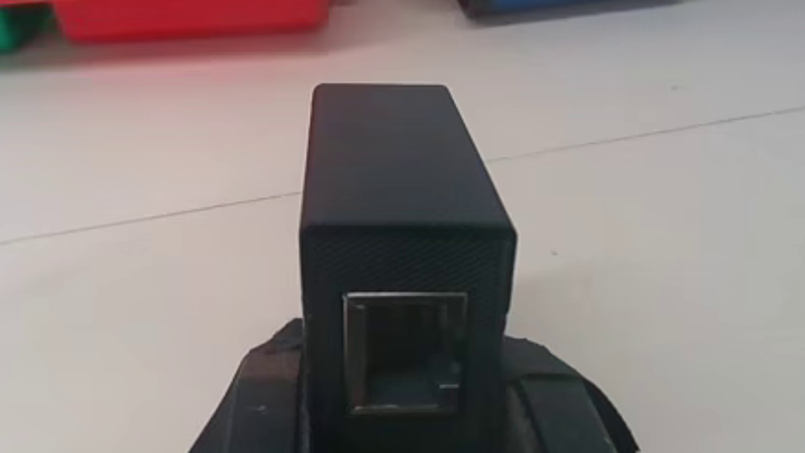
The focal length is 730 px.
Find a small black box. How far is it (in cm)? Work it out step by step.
Pixel: (401, 304)
Opposite edges: (305, 358), (499, 358)
Size in the image = 499 − 305 = 194 px
Physical size ≈ 1.9 cm
Depth = focal length × physical size / size in the image = 730 × 1.9 / 194 = 7.1 cm
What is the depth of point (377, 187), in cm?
7.4
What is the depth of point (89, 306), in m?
0.165
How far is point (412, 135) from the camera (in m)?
0.088
